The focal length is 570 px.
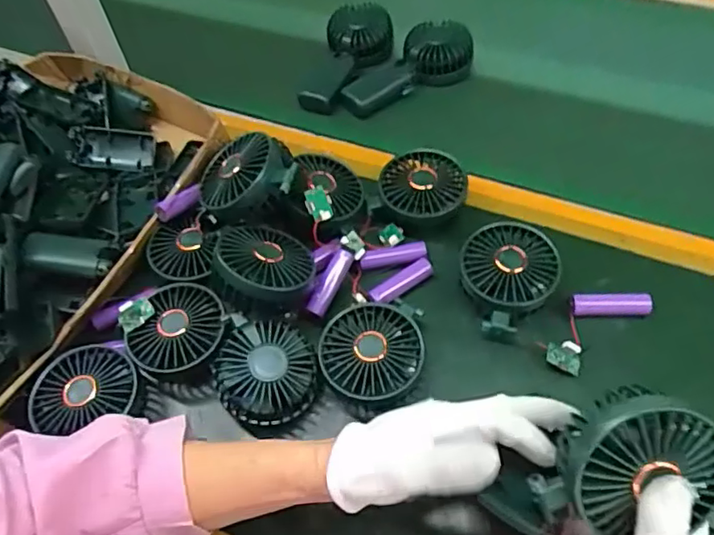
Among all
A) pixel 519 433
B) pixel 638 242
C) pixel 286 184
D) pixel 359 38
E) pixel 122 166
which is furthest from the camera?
pixel 359 38

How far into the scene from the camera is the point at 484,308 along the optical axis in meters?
0.528

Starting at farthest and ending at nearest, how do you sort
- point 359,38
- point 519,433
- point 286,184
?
point 359,38, point 286,184, point 519,433

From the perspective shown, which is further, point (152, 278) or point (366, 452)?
point (152, 278)

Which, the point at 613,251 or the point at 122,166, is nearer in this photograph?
the point at 613,251

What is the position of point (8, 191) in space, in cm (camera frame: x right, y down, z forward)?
(-33.2, -7.2, 54.7)

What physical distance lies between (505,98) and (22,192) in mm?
537

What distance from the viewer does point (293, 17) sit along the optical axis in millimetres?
821

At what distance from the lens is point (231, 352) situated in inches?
18.59

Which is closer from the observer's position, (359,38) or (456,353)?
(456,353)

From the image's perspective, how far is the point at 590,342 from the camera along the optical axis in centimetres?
50.8

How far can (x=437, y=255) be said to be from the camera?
0.558 m

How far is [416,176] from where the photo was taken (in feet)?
1.846

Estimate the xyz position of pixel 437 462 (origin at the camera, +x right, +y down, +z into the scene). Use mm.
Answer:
(46, 112, 329)

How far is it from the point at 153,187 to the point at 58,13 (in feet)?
0.753

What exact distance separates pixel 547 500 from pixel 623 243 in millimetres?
309

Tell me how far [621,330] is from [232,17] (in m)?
0.660

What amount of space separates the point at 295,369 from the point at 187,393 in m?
0.108

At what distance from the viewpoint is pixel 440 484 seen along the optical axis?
1.067 feet

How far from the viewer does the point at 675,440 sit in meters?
0.311

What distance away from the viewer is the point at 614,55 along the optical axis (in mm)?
841

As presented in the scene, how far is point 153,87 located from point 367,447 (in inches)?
19.26

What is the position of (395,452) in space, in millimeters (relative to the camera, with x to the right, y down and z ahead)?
(23, 111, 343)
